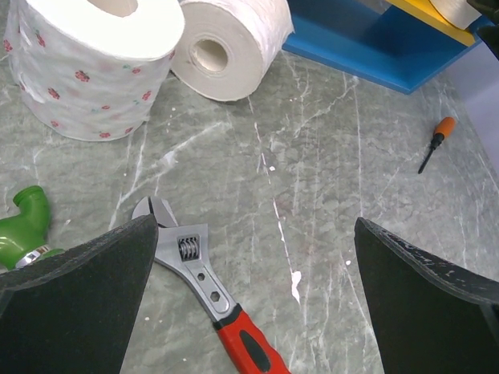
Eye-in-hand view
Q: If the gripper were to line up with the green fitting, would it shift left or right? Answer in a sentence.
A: With the gripper as reference, the green fitting sits to the left.
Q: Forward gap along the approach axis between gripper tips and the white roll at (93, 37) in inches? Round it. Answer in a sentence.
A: To be level with the white roll at (93, 37), the gripper must still advance 5 inches.
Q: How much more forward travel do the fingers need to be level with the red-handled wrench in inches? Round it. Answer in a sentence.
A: Projected onto the approach axis, the distance from the fingertips to the red-handled wrench comes to 2 inches.
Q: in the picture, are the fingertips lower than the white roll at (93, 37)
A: Yes.
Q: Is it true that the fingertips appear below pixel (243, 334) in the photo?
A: No.
